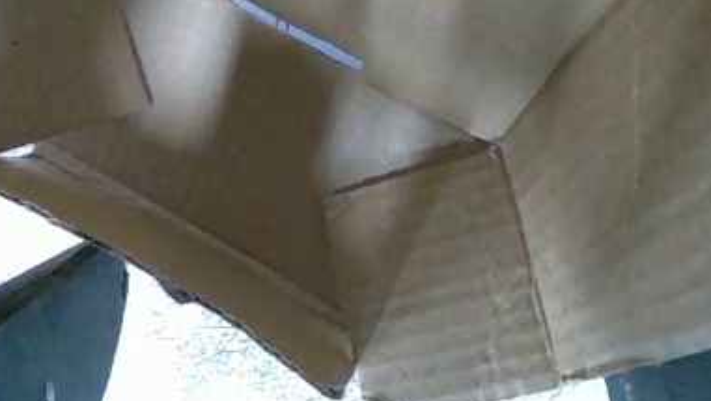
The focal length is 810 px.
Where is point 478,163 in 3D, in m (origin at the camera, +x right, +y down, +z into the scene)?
(0.020, -0.006, 0.133)

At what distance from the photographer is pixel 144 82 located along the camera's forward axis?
5.44 inches

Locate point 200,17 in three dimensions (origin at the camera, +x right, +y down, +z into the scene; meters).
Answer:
(-0.027, -0.032, 0.138)

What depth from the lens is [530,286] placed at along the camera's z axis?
124 millimetres

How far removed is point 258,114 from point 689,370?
0.255 ft

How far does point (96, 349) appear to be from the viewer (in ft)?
0.441

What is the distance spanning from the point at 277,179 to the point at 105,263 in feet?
0.108

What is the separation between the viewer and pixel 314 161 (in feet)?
0.452

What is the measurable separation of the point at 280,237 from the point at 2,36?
0.186ft

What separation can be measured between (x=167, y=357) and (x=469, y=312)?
10.5 cm

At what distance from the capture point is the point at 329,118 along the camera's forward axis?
0.452ft

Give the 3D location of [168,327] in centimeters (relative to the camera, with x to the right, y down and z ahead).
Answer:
(-4.6, 3.1, 20.3)

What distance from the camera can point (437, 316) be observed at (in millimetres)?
128

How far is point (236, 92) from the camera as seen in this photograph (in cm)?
13.8

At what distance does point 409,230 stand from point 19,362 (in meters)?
0.061

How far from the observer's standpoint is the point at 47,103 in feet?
0.442

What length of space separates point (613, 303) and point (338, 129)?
0.056 metres

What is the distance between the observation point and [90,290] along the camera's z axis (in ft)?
0.430
